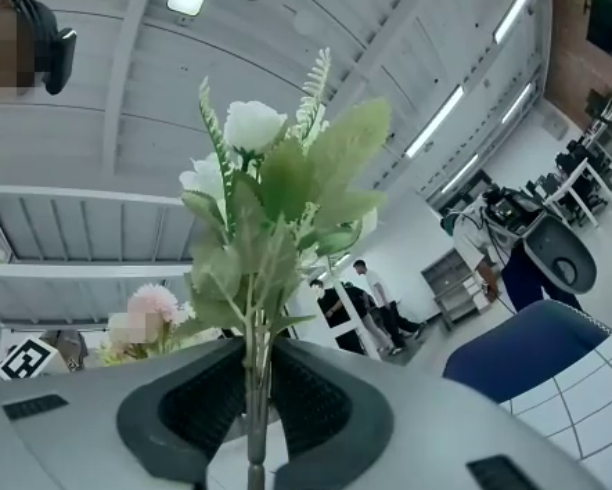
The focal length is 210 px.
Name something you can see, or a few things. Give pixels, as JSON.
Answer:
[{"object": "blue chair", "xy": [533, 335]}]

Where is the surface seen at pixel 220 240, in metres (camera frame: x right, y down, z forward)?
(-0.043, -0.002, 0.100)

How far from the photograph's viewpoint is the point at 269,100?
1754 millimetres

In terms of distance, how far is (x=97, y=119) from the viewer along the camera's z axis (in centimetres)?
100.3

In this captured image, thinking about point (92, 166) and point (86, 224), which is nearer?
point (86, 224)

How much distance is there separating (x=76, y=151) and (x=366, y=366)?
239.5 centimetres

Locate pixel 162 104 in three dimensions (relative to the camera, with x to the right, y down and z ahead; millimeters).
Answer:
(-1151, -1205, 1270)

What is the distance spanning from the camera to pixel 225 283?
97mm

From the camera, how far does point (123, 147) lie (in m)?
1.326

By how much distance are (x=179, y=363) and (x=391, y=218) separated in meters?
5.281

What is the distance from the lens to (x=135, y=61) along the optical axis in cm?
88.1

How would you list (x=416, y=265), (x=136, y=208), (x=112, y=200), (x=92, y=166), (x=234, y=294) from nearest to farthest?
1. (x=234, y=294)
2. (x=112, y=200)
3. (x=136, y=208)
4. (x=92, y=166)
5. (x=416, y=265)

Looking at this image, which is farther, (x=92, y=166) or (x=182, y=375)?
(x=92, y=166)

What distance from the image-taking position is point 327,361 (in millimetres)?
80

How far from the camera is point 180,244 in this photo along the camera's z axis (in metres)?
1.276

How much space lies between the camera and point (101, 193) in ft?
2.275

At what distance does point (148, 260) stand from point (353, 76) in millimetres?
2587

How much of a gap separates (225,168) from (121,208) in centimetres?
117.0
